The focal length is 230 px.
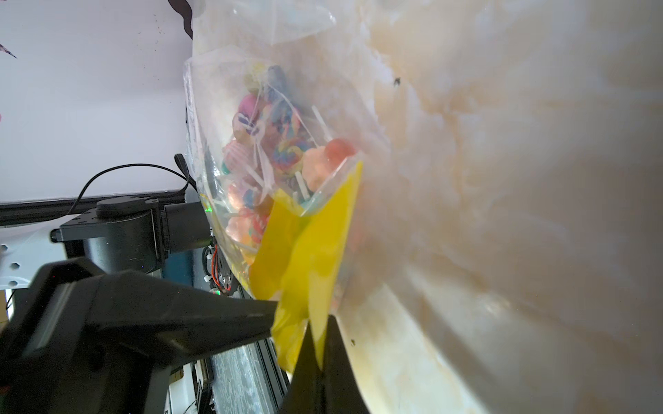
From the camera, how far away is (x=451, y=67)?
0.08 metres

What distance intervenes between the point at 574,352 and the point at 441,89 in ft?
0.26

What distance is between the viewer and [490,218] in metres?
0.07

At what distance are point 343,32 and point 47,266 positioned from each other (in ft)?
0.53

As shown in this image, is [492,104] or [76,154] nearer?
[492,104]

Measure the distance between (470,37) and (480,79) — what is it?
1.3 centimetres

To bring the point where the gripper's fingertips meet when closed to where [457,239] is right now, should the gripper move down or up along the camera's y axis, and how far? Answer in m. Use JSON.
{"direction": "up", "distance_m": 0.038}

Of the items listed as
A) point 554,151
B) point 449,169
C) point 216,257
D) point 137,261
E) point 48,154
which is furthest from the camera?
point 48,154

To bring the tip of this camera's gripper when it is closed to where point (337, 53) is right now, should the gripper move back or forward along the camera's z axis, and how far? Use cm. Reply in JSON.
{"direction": "forward", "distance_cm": 2.3}

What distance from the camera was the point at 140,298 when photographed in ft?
0.30

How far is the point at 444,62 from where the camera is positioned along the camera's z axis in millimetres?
78

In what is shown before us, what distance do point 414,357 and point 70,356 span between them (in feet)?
0.41

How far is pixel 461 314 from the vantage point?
0.268 ft

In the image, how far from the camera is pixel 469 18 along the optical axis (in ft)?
0.23

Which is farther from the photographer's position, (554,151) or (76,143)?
(76,143)

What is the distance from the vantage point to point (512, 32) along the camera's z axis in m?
0.06

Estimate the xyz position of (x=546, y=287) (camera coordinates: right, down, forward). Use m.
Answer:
(0.061, 0.022, 0.063)

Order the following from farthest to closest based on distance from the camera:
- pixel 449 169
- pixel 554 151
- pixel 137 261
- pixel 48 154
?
1. pixel 48 154
2. pixel 137 261
3. pixel 449 169
4. pixel 554 151

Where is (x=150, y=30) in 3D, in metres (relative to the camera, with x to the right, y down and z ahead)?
(-0.303, -0.277, 0.406)

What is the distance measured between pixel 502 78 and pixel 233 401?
19.68 inches

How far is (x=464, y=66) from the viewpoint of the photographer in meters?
0.07

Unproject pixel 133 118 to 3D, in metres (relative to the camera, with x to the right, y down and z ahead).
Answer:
(-0.391, -0.155, 0.476)

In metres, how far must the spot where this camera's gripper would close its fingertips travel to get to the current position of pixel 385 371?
0.04

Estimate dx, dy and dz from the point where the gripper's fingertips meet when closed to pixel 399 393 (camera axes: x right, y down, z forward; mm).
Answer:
(34, 33, 12)

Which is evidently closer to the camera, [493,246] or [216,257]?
[493,246]

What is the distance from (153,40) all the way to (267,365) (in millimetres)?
523

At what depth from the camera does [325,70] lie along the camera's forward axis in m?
0.13
